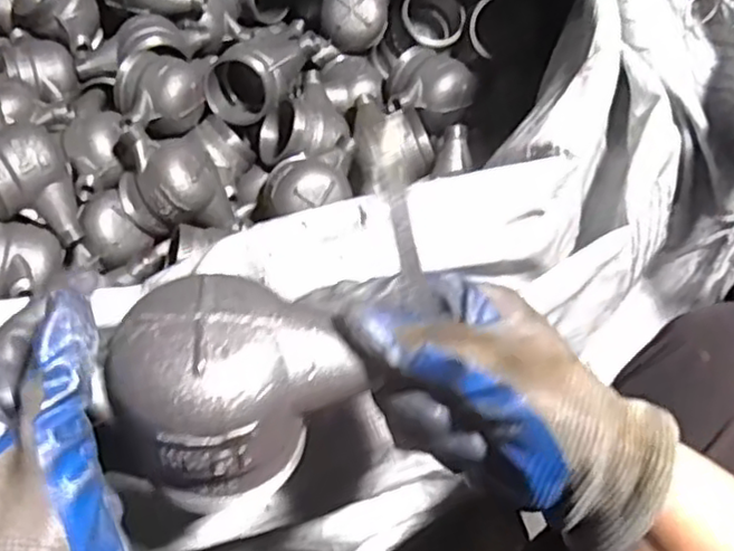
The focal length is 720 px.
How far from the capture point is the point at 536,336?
0.298 metres

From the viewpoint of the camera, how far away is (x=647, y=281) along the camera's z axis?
0.788 meters

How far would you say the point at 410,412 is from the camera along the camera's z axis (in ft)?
0.990

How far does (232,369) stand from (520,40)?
65.3 centimetres

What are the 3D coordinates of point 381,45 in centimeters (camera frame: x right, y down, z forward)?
(1.8, -29.1, 90.0)

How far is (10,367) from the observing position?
11.34 inches

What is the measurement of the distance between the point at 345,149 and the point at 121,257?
0.249 m

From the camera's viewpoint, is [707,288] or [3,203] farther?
[707,288]

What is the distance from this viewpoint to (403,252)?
0.321m

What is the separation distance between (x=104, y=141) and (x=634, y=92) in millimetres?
508

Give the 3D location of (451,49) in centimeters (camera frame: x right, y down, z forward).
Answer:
(10.1, -27.1, 86.2)

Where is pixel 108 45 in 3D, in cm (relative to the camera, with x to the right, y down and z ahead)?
(-29.8, -26.6, 80.1)

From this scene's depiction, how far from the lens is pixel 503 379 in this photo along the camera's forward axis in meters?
0.282

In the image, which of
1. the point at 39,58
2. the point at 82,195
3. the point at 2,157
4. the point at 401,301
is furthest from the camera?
the point at 39,58

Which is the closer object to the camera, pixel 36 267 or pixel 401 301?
pixel 401 301

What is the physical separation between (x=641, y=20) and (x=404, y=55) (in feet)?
0.882

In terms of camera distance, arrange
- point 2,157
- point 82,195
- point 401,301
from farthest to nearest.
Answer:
1. point 82,195
2. point 2,157
3. point 401,301

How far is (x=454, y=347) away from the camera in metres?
0.284

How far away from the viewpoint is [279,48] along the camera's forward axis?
2.556 feet

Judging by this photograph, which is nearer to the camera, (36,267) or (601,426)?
(601,426)

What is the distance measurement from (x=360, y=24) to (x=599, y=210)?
0.365 metres

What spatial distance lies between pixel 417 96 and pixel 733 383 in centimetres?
49.6

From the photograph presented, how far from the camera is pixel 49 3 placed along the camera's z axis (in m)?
0.799
